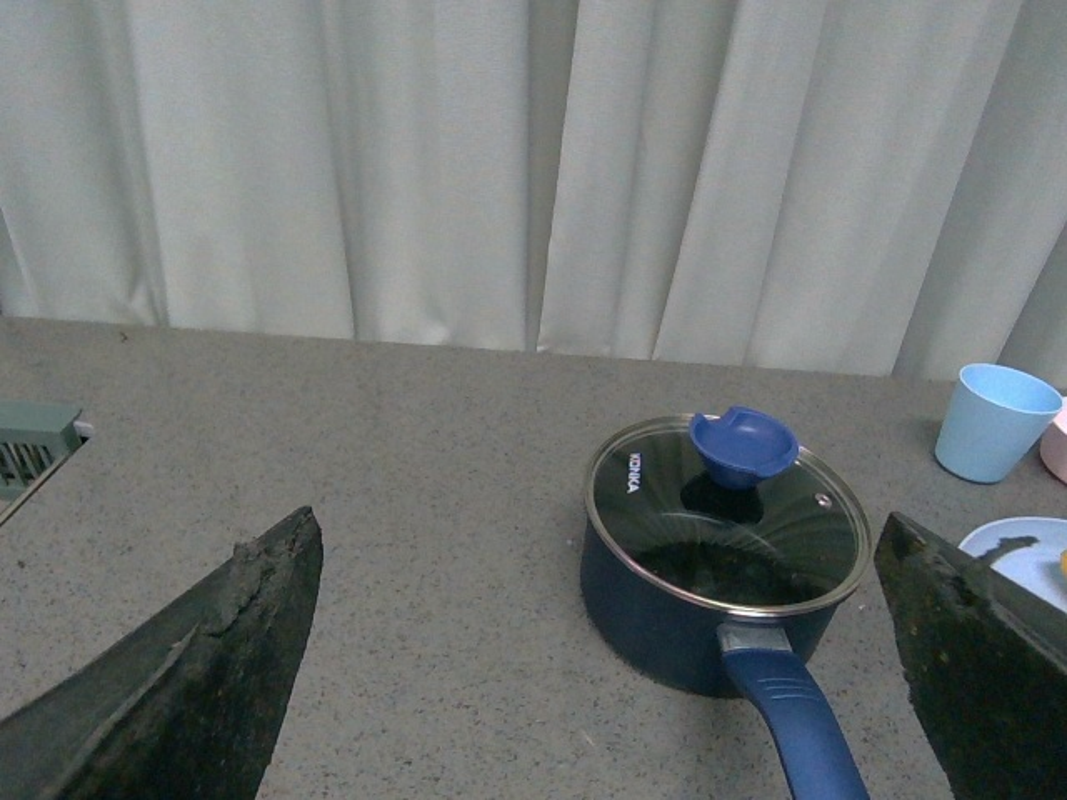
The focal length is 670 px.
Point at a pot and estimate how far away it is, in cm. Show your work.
Location: (727, 542)
Endpoints: (583, 599), (837, 604)
Size in pixels = √((837 - 583)² + (604 - 599)²) = 254 px
Real size ≈ 14.6 cm
Depth = focal length · real size / size in pixels = 670 · 14.6 / 254 = 38.5 cm
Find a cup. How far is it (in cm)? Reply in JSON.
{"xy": [1002, 407], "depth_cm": 53.3}
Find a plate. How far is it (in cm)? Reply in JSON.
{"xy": [1031, 565], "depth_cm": 48.2}
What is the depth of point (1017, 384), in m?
0.581
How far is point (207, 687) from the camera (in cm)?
7.0
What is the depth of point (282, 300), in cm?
70.3
